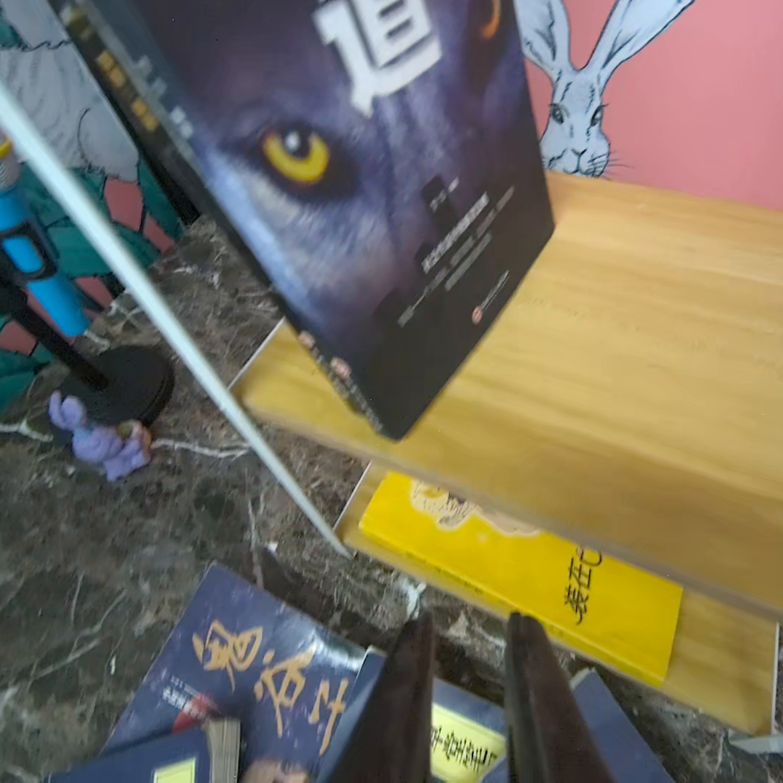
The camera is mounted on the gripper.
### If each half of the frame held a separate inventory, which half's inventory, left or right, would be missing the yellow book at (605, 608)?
left

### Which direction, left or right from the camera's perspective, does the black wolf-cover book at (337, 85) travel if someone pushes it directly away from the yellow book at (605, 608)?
left

